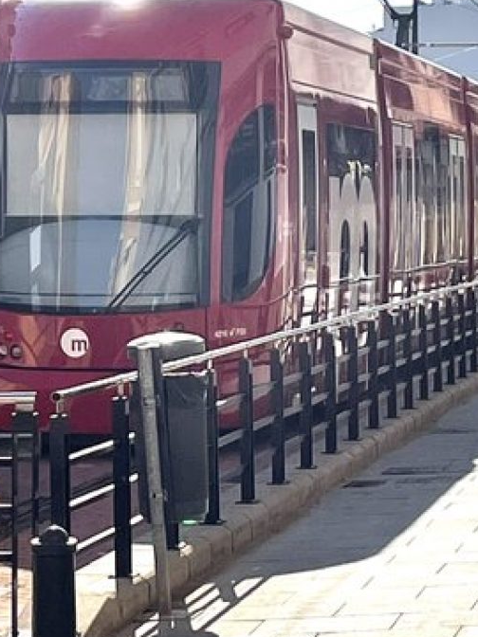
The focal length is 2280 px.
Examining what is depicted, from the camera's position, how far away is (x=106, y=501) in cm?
1337

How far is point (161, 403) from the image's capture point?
10.3 metres

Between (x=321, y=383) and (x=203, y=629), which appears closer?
(x=203, y=629)

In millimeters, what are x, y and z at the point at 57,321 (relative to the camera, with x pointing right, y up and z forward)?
(-1279, -24, 16045)

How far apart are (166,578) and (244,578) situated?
1269mm

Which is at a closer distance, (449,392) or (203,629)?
(203,629)

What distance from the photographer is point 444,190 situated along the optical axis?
25994 millimetres

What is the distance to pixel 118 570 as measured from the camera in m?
10.2

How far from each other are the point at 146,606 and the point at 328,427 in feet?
17.6

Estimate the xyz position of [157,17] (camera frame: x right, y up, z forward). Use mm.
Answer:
(-583, 2166, 16357)

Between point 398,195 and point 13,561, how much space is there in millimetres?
13340

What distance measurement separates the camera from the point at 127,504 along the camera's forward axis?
10254mm

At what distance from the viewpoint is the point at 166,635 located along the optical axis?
9525 millimetres

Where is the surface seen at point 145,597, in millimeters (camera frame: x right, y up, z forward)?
(-418, -1249, 10225)

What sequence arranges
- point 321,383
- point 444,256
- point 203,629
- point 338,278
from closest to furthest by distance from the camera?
point 203,629 < point 321,383 < point 338,278 < point 444,256

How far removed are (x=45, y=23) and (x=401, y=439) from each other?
4.19 metres

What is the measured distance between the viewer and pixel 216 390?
12.1 meters

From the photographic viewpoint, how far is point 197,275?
16104 millimetres

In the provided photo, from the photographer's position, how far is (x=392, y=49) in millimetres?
22265

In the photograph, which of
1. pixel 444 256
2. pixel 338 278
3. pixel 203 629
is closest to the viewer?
pixel 203 629

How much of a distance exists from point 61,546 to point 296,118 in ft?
34.8

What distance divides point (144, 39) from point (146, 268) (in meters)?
1.66
